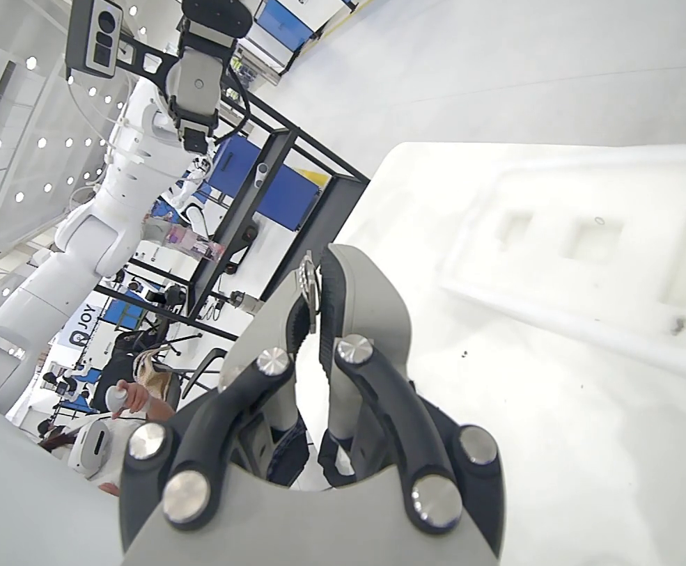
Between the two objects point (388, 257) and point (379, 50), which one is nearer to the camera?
point (388, 257)

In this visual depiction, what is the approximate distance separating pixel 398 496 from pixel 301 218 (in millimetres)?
2514

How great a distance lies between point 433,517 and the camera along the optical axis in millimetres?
60

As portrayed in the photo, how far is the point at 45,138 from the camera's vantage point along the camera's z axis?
4.72 metres

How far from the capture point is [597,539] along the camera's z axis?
0.28 m

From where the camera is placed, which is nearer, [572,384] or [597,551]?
[597,551]

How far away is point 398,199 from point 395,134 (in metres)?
1.60

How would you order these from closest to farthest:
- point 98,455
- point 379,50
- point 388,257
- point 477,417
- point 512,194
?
point 477,417, point 512,194, point 388,257, point 98,455, point 379,50

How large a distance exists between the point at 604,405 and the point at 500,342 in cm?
12.6

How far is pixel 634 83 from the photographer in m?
1.02

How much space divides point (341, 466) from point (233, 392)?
0.53m

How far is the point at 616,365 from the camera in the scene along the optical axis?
0.32 metres

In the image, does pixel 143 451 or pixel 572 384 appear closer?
pixel 143 451

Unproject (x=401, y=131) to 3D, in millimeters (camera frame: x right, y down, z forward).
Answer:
(354, -958, 2040)

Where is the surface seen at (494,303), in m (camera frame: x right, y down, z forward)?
(0.180, 0.024, 0.407)

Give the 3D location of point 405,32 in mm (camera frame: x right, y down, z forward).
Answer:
(524, -2120, 2647)

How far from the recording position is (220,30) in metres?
0.27

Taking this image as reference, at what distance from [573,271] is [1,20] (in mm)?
5631

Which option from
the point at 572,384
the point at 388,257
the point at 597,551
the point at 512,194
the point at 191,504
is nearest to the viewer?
the point at 191,504

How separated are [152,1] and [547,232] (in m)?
7.65

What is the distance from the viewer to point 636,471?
0.926ft

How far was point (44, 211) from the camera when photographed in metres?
5.27

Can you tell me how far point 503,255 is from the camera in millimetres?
430
